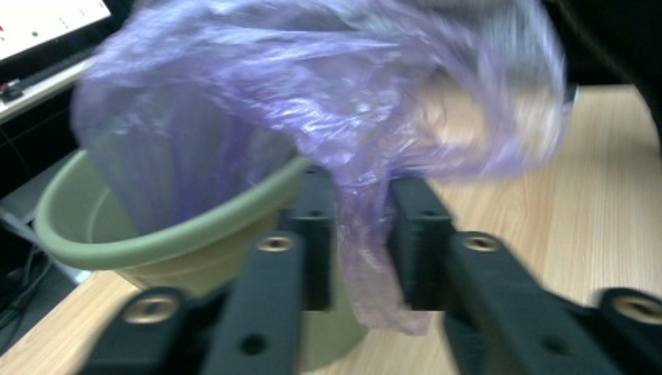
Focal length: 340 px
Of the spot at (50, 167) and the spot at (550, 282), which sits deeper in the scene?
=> spot at (50, 167)
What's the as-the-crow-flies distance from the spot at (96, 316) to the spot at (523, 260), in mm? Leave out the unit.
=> 471
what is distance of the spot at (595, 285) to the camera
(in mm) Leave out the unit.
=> 266
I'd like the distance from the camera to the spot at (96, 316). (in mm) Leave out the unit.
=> 400
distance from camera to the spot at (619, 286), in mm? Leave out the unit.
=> 261
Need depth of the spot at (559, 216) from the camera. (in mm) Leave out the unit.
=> 320
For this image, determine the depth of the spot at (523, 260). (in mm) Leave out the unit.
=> 299
